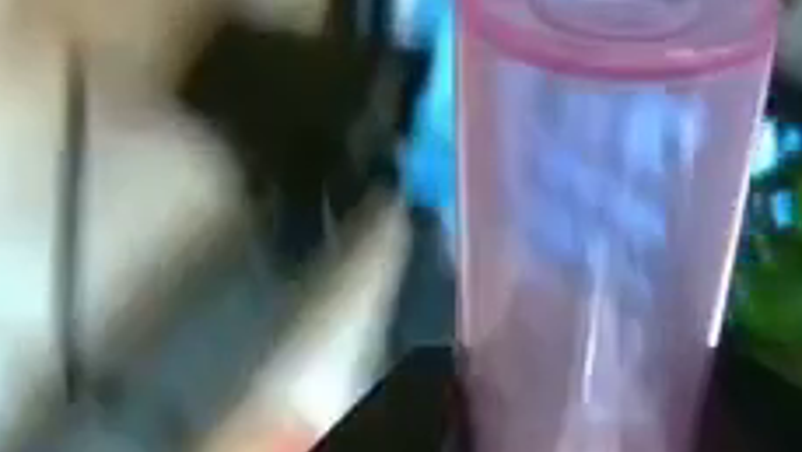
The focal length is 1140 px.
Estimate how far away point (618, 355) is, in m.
0.09
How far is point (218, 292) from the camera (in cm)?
69.3
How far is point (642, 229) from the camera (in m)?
0.09
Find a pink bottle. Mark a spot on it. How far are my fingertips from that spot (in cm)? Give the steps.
Where the fingertips would meet: pixel (600, 404), depth ≈ 10.9 cm
Pink bottle: pixel (618, 12), depth ≈ 8.3 cm
Ahead = object depth - fingertip depth = 8.3 - 10.9 = -2.6 cm
Right of the fingertips ≈ -0.1 cm
Down from the fingertips ≈ -3.3 cm
Straight-line distance = √(ahead² + right² + down²) = √((-2.6)² + (-0.1)² + (-3.3)²) = 4.2 cm
